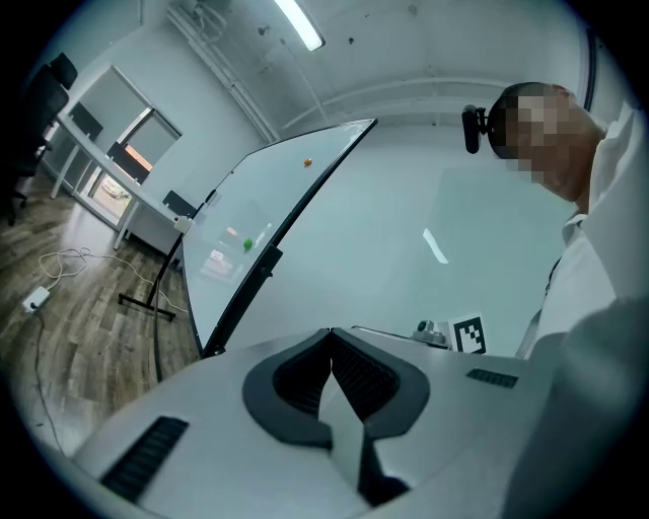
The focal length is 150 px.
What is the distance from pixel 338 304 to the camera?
34.16 inches

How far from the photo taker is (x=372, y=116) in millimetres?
1642

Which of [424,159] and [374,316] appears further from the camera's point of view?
[424,159]

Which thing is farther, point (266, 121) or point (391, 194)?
point (266, 121)

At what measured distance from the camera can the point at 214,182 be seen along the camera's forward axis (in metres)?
2.089

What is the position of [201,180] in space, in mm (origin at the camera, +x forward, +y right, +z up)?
(1918, -2019, 1210)

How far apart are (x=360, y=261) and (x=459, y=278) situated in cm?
56.3

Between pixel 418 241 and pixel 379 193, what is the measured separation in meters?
0.552

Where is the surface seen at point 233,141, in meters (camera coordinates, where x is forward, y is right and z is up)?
(2.044, -1.605, 1.984)

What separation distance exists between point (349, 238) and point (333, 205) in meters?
0.440

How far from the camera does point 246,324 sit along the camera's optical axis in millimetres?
1104

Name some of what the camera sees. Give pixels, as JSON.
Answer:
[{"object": "green magnet", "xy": [247, 243]}]

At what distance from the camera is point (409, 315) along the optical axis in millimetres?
668

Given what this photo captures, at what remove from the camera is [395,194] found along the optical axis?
3.504 ft

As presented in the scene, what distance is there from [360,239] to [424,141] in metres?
1.388

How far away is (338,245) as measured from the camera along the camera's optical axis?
3.557 ft

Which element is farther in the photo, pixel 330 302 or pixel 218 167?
pixel 218 167

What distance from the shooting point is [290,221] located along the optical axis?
13.85 inches
